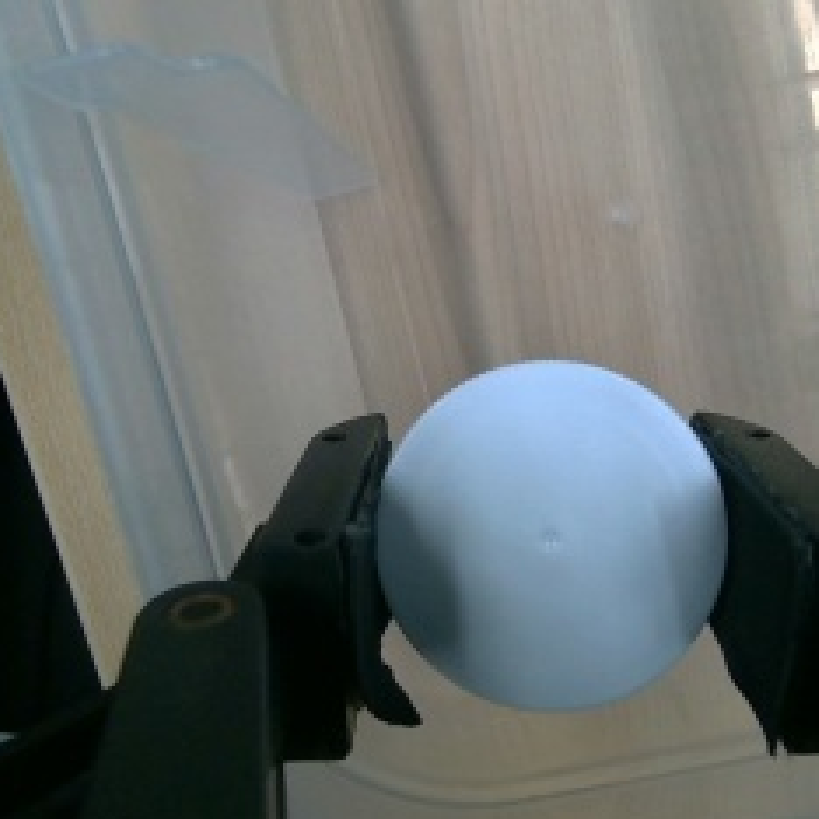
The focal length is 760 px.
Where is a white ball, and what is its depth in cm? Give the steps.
Position in the image: (551, 509)
Opposite edges: (553, 362), (553, 708)
Size in the image = 708 − 362 = 346 px
Physical size ≈ 3.7 cm
Depth = focal length × physical size / size in the image = 760 × 3.7 / 346 = 8.1 cm
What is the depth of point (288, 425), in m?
0.186
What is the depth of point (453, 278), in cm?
17.8
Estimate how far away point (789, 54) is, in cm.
16.6
